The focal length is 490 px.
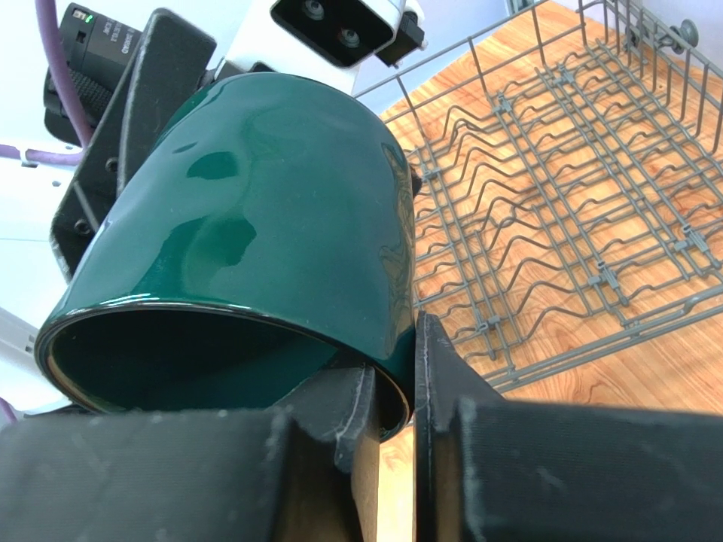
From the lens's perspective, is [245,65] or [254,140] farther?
[245,65]

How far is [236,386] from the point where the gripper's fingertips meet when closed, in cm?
5.3

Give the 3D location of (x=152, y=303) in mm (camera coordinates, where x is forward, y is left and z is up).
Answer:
(95, 40, -6)

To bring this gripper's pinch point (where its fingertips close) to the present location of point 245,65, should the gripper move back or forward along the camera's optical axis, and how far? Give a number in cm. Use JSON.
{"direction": "forward", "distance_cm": 5.8}

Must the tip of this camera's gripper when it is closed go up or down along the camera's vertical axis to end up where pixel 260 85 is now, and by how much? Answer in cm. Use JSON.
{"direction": "up", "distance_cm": 6.8}

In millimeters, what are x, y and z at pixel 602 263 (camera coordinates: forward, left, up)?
(463, -239, 7)

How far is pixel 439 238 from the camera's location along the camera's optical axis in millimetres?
575

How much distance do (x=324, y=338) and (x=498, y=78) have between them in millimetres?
669

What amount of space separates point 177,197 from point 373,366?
57 millimetres

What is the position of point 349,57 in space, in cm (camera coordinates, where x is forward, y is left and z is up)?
(21.6, 0.5, 9.5)

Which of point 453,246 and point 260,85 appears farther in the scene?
point 453,246

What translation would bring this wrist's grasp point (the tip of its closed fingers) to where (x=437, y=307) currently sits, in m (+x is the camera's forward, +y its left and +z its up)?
(0.379, -0.074, -0.023)

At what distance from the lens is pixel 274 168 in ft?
0.382

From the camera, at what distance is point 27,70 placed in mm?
625

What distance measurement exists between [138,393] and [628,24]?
2.182ft

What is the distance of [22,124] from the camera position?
2.170 feet

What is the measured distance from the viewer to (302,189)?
0.378ft

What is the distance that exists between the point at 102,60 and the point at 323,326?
0.222 m

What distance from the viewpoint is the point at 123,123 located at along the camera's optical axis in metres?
0.175

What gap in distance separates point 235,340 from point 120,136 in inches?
3.79

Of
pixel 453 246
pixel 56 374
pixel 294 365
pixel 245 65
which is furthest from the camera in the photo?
pixel 453 246

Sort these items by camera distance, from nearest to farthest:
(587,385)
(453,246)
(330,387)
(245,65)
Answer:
(330,387) < (245,65) < (587,385) < (453,246)

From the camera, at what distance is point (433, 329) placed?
0.124 meters

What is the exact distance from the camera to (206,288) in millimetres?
96

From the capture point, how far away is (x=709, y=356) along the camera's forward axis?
384 millimetres

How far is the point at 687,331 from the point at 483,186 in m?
0.272

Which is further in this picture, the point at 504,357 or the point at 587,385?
the point at 504,357
